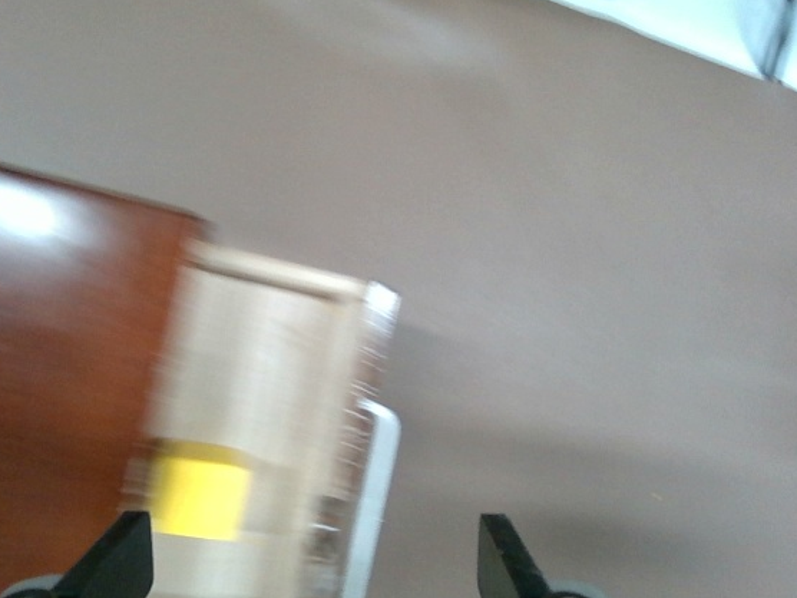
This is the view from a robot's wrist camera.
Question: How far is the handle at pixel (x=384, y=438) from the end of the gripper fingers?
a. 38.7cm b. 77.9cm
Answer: a

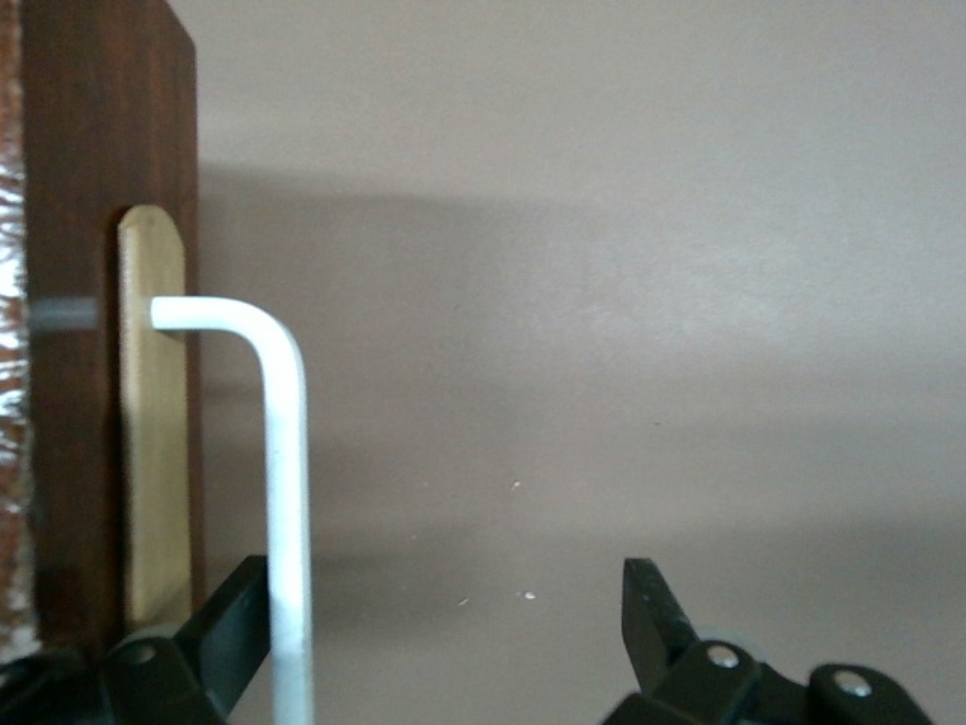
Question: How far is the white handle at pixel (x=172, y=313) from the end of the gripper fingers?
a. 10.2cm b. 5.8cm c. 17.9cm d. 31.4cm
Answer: a

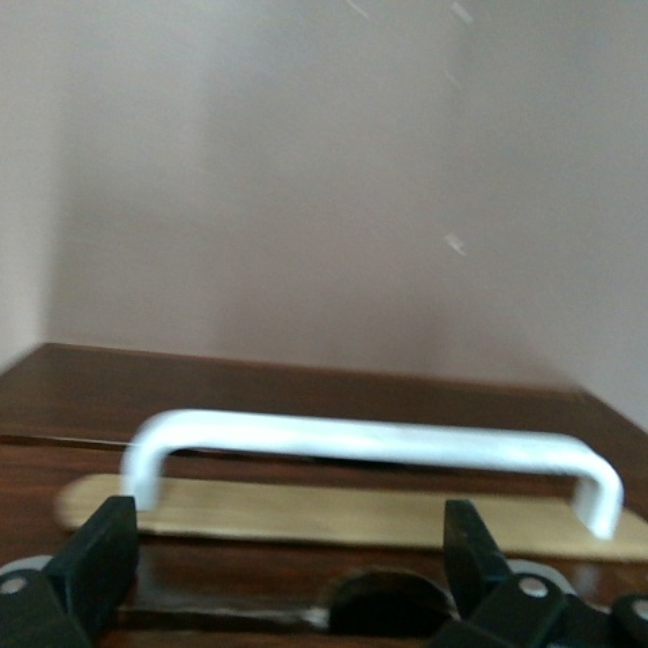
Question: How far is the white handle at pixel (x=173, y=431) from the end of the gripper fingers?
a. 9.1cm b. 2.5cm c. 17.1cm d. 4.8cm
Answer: d

